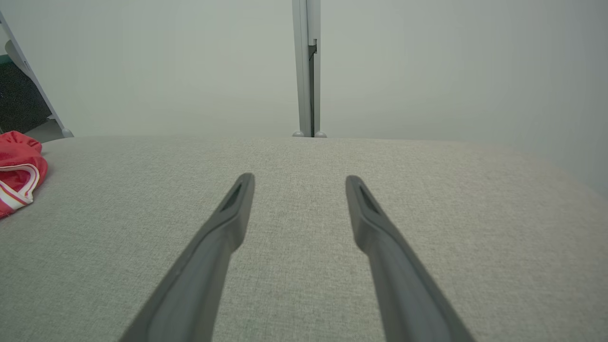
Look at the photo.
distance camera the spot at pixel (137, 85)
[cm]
74.3 centimetres
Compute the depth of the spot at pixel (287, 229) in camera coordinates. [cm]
23.2 centimetres
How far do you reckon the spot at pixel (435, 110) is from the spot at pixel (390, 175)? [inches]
17.1 inches
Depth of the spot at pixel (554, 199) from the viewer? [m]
0.260 metres
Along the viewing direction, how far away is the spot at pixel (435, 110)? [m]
0.625 metres
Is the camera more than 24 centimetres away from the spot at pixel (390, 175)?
yes
